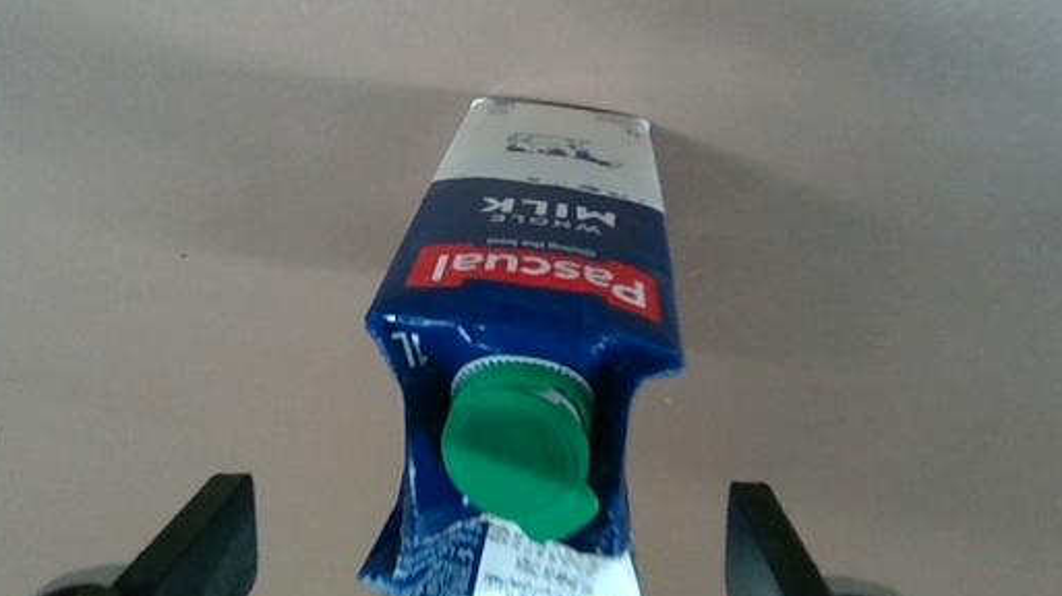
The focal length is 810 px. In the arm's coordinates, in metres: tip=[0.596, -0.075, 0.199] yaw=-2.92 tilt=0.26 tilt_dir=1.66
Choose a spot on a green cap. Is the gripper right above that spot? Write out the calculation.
Green cap: pixel (520, 414)
Going straight down, the gripper lands at: (492, 521)
Error right in the picture ≈ 0.007 m
Error up in the picture ≈ 0.025 m
Picture right, in the arm's axes = (cos(yaw), sin(yaw)) = (cos(-2.92), sin(-2.92)) = (-0.976, -0.220)
Picture up, in the arm's axes = (-sin(yaw), cos(yaw)) = (0.220, -0.976)
Move = error right · picture right + error up · picture up = 0.007 · (-0.976, -0.220) + 0.025 · (0.220, -0.976) = (-0.001, -0.026) m
New position = tip + move = (0.596, -0.075) + (-0.001, -0.026) = (0.595, -0.101) m
Length of the move = √((-0.001)² + (-0.026)²) = 0.026 m
Lined up (within 0.02 m)? 0.026 ≥ 0.02, so no
